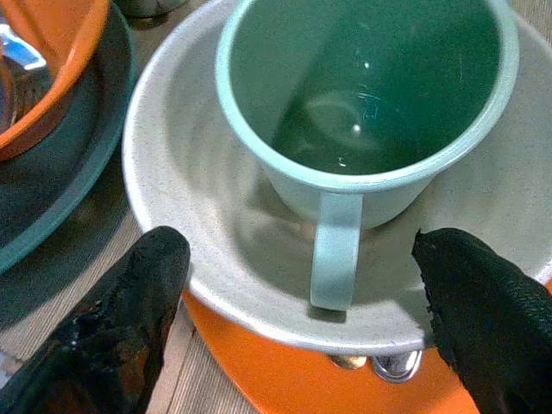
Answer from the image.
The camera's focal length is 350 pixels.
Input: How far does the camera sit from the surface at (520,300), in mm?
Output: 64 mm
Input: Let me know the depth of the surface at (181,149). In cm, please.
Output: 13.4 cm
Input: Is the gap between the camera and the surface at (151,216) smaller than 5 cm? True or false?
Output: False
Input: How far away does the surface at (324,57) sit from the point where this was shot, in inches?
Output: 5.7 in
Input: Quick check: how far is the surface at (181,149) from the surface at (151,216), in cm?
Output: 3.3 cm
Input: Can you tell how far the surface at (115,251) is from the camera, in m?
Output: 0.178 m
